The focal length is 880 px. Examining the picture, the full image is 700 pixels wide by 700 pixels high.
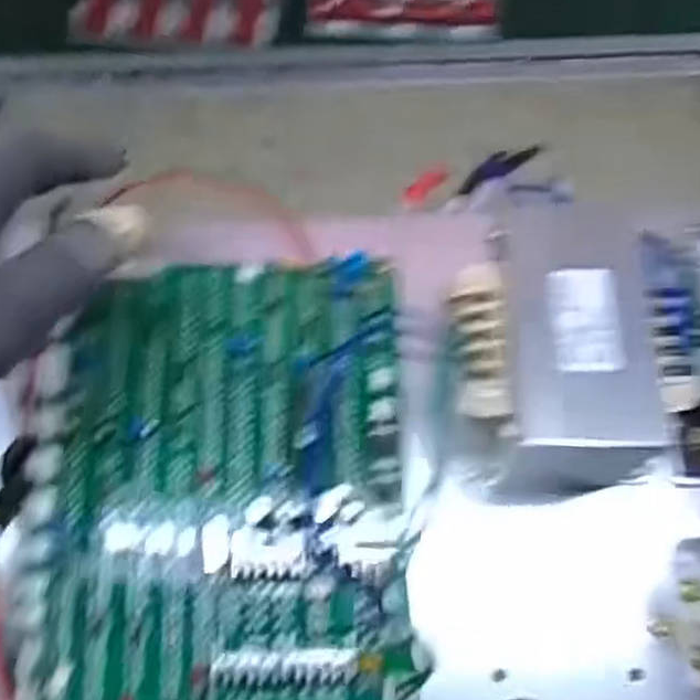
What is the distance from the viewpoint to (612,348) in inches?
13.09

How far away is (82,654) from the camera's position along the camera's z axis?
1.169 ft

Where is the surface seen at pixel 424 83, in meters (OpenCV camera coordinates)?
(0.064, -0.229, 0.758)

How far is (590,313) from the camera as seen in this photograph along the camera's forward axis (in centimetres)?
33.6

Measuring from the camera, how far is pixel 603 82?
2.528ft

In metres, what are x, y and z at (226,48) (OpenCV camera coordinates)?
(-0.109, -0.268, 0.771)

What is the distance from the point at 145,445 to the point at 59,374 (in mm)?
51

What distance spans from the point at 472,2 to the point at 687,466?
0.524 m

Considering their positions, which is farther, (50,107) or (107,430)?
(50,107)

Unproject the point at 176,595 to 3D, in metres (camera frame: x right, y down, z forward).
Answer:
(-0.072, 0.101, 0.363)

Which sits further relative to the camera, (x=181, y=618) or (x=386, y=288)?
(x=386, y=288)

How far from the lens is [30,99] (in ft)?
2.457

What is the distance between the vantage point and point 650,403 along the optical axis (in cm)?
33.1

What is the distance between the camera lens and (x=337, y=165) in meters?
0.755

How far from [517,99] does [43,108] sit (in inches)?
15.99

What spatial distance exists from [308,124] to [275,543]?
47.0 centimetres

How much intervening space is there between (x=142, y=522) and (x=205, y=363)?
7.5cm

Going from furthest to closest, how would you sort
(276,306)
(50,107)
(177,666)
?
(50,107), (276,306), (177,666)

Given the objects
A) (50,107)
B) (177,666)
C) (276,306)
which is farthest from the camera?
(50,107)

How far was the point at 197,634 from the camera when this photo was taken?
36.0 cm

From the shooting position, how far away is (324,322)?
402 millimetres

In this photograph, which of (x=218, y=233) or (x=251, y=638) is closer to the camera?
(x=251, y=638)

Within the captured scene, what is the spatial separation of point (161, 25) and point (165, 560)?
563 mm
